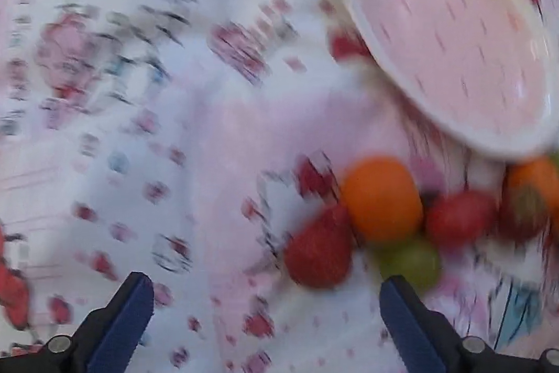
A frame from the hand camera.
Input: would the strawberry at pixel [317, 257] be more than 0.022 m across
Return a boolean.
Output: true
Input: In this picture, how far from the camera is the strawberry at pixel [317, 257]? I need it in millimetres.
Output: 146 mm
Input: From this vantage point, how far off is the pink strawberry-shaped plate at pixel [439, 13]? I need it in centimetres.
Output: 19.9 cm
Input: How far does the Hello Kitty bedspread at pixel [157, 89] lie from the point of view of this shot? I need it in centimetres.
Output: 16.4 cm
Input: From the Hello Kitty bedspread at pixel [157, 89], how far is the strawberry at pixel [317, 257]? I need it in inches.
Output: 4.8 in
